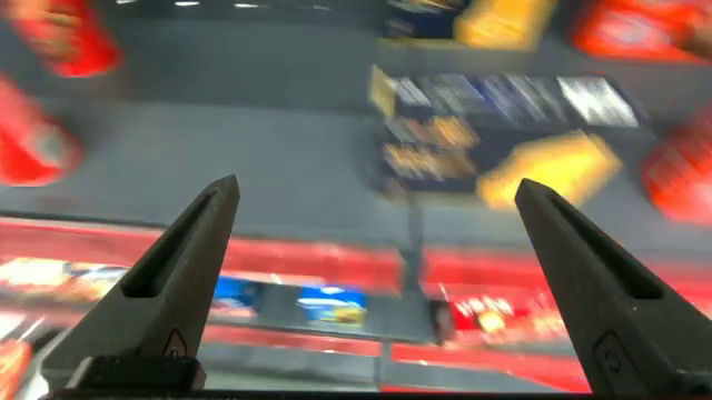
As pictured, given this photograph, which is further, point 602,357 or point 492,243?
point 492,243

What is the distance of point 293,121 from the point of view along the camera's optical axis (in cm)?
35.7

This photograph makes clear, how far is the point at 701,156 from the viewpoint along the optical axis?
256 millimetres

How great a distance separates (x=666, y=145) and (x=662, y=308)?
354 mm

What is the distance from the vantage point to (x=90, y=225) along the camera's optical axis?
30.6 centimetres

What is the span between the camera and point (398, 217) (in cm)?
30.1

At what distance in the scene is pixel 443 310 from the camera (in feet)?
1.96

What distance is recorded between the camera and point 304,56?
403 millimetres

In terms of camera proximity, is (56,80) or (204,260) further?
(56,80)

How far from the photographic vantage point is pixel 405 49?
0.41 m

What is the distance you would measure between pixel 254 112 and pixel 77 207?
0.584 ft

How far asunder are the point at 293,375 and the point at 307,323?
37.0 centimetres

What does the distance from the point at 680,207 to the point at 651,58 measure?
8.04 inches

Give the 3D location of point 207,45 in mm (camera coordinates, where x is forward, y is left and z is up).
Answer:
(414, 168, 179)

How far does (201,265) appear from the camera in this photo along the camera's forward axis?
9.2 centimetres

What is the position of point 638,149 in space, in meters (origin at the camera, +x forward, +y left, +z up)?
(0.330, -0.263, 0.047)

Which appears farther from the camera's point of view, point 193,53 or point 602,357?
point 193,53

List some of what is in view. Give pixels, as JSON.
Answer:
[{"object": "dark blue cracker box", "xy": [501, 133]}]
